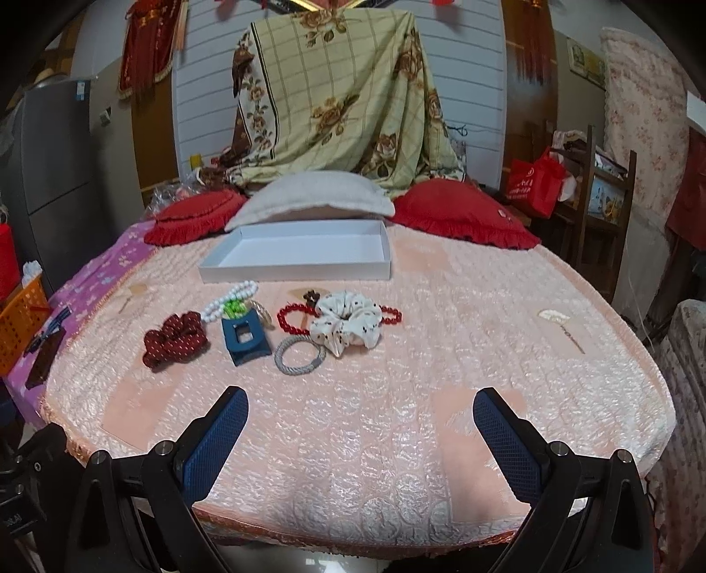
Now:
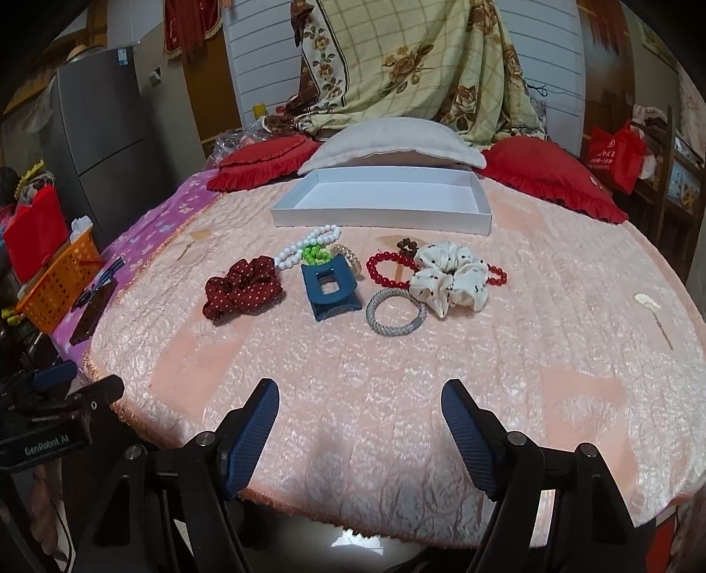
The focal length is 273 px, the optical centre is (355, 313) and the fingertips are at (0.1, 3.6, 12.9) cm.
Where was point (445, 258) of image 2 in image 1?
[340, 305]
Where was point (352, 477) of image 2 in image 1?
[268, 489]
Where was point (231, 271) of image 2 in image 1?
[165, 325]
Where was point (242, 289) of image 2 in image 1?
[174, 341]
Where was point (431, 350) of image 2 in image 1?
[329, 384]
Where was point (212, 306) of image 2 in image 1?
[150, 356]
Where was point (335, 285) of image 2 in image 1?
[250, 335]
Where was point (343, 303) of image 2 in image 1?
[255, 350]
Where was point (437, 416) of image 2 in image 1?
[334, 436]
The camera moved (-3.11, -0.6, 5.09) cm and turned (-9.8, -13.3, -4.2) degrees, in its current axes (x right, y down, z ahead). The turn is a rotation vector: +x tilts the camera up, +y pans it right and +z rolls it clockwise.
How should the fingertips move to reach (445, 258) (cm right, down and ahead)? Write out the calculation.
In image 1: (340, 305)
Lens distortion: too large to triangulate
Estimated depth: about 26.0 cm
Right of the camera: about 9.0 cm
Down from the camera: about -5.5 cm
Offset = (right, down, depth) - fingertips = (9.0, -5.5, 26.0) - (0.1, 3.6, 12.9) = (8.9, -9.1, 13.1) cm
Would closing now pinch that exact spot? no
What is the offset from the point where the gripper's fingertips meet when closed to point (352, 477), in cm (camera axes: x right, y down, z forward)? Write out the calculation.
In image 1: (268, 489)
Lens distortion: too large to triangulate
Estimated depth: about 15.8 cm
Right of the camera: about -0.2 cm
Down from the camera: about 10.9 cm
Offset = (right, down, depth) - fingertips = (-0.2, 10.9, 15.8) - (0.1, 3.6, 12.9) = (-0.3, 7.3, 2.9) cm
Would closing now pinch that exact spot? no
